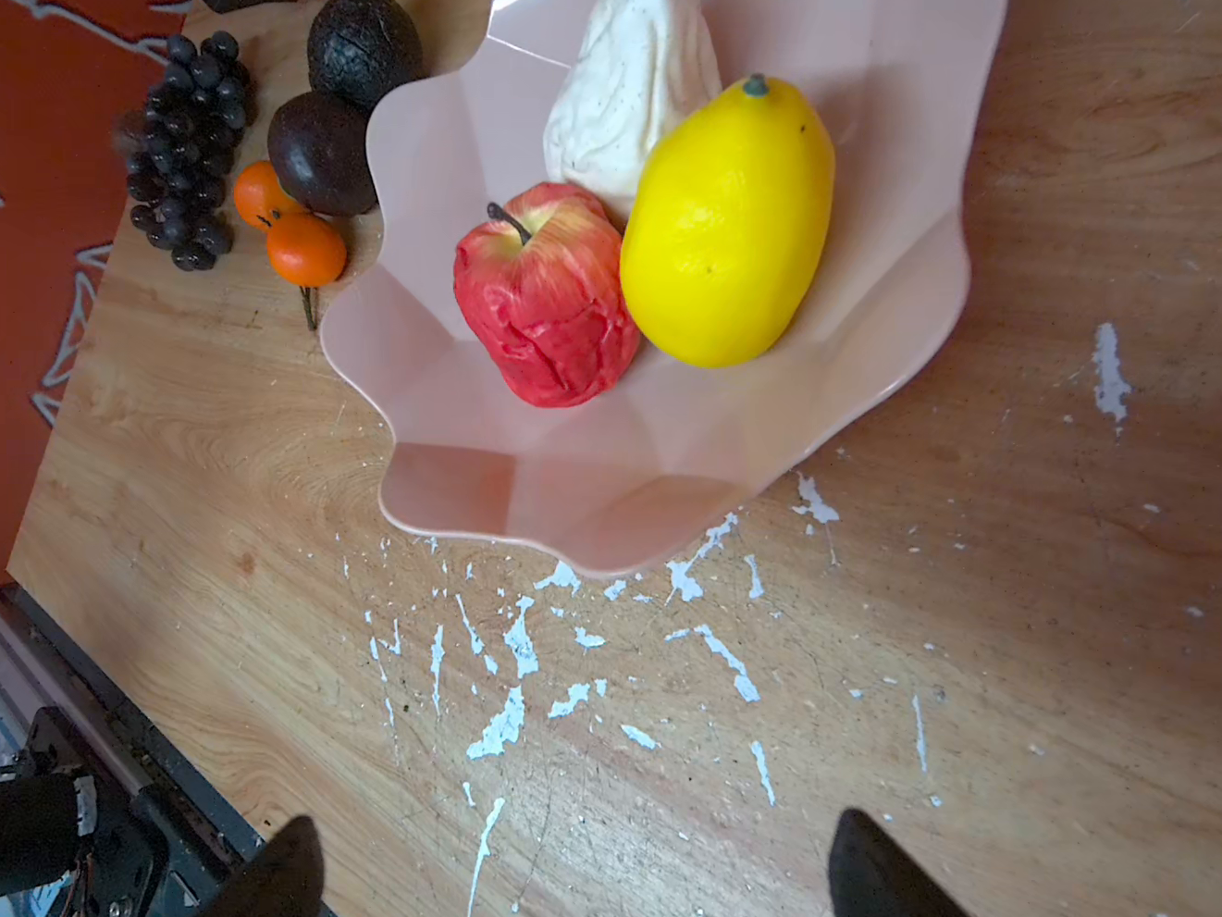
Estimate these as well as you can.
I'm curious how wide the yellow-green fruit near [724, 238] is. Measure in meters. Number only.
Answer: 0.055
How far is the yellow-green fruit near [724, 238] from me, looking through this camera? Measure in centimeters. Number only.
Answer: 17.0
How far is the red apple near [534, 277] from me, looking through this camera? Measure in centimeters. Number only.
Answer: 21.0
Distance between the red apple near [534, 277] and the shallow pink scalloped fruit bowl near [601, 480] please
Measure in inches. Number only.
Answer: 2.8
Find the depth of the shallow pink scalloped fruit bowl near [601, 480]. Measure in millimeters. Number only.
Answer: 232
